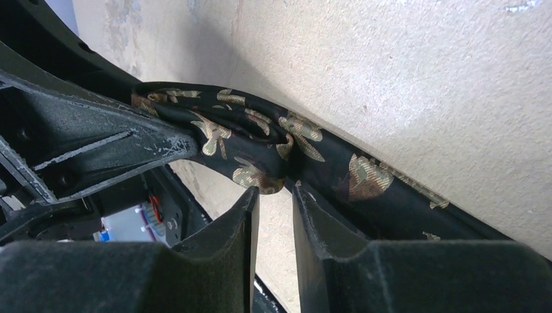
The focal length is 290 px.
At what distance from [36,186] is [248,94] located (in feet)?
0.397

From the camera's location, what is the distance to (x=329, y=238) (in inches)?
3.13

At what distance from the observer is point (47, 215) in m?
0.270

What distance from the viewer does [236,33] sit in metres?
0.181

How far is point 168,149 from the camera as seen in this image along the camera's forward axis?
0.529 feet

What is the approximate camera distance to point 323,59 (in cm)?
13.9

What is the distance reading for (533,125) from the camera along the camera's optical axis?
0.089 meters

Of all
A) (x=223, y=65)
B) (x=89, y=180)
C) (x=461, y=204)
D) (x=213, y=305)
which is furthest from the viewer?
(x=223, y=65)

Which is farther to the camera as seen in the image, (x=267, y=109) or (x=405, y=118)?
(x=267, y=109)

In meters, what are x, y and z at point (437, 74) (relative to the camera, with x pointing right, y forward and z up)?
(0.058, 0.105, 0.030)

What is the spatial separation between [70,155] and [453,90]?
0.177 m

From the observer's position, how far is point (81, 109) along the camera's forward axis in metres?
0.143

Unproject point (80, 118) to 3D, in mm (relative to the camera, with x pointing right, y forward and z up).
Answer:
(-98, 145, 19)

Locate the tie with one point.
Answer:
(364, 177)

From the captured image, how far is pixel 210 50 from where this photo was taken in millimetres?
206

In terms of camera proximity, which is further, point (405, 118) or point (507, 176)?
point (405, 118)

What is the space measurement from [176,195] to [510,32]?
12.13 inches
